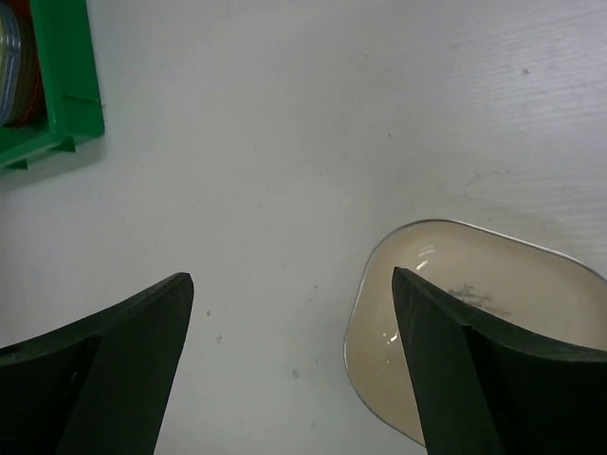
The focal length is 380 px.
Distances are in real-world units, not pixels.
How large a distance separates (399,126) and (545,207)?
104 millimetres

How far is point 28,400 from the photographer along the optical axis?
62 mm

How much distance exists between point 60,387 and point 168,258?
337mm

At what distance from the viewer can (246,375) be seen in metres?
0.353

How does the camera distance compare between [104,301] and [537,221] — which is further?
[104,301]

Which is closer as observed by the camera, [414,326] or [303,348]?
[414,326]

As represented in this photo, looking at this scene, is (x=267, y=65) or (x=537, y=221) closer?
(x=537, y=221)

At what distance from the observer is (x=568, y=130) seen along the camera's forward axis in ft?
0.689

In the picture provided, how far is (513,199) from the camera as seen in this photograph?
22.7 centimetres

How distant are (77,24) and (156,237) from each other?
249 mm

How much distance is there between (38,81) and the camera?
1.446 ft

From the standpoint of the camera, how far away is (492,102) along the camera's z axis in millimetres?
227

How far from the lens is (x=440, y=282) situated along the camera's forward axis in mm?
252

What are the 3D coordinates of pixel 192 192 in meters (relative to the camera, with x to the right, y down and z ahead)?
(-0.110, -0.036, 0.365)

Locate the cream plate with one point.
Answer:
[503,314]

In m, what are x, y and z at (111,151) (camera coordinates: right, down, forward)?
(-0.221, -0.090, 0.424)

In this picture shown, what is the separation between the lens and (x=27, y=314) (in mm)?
571

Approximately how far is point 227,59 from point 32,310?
499 millimetres
